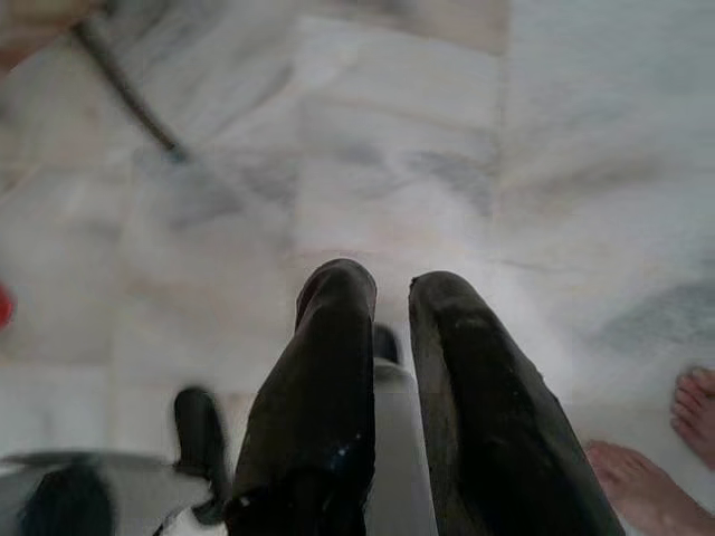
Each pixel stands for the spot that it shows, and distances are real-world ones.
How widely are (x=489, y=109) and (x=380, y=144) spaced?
162mm

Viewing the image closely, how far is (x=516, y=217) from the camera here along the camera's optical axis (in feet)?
2.06

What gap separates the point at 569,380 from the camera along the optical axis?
0.62 meters

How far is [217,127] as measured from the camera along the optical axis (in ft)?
2.20

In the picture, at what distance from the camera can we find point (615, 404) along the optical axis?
0.62 m

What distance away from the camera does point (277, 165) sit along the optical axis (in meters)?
0.66

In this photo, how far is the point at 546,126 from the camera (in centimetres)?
63.3

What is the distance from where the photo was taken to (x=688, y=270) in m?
0.62

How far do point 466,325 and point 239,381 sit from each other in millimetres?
633

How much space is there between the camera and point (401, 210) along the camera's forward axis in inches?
25.22

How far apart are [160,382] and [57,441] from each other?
18.6 centimetres

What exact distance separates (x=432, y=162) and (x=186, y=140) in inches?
14.46

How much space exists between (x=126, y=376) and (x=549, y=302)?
617mm

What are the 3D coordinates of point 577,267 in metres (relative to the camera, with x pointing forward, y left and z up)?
(0.623, -0.304, -0.009)

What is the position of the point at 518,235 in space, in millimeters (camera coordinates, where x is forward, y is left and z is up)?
(628, -225, 36)

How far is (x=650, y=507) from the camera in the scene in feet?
1.77

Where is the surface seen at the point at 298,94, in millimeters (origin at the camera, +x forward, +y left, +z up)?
(660, 85, 244)

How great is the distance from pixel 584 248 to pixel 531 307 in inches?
4.33
